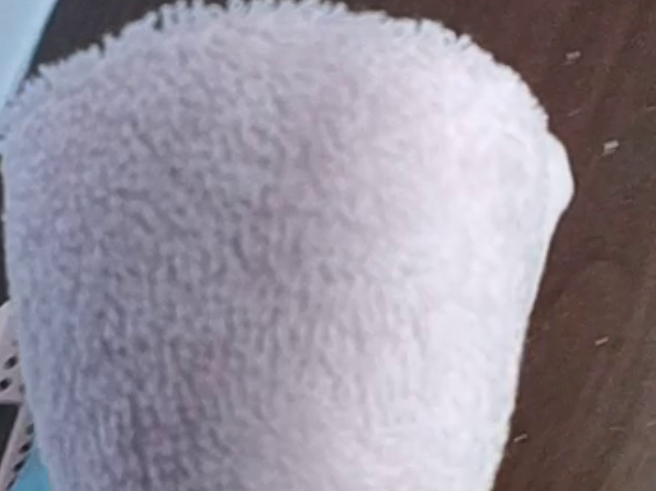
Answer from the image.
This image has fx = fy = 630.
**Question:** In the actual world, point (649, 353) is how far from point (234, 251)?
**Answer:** 241 millimeters

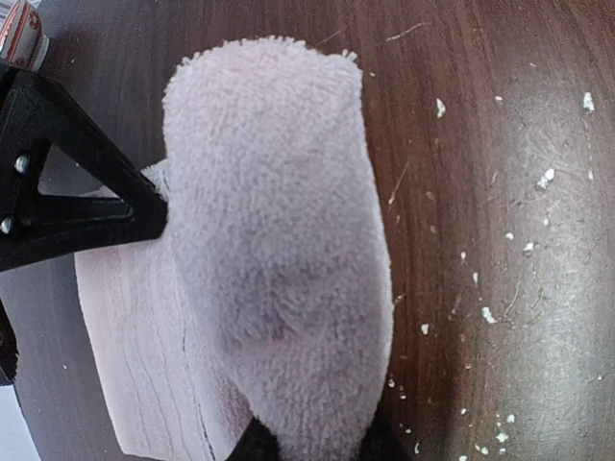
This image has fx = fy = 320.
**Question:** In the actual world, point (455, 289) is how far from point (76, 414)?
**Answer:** 310 millimeters

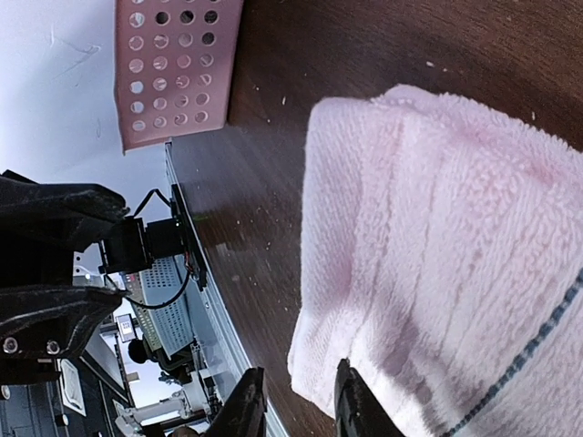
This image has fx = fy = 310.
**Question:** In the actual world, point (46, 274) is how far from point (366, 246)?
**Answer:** 145 millimeters

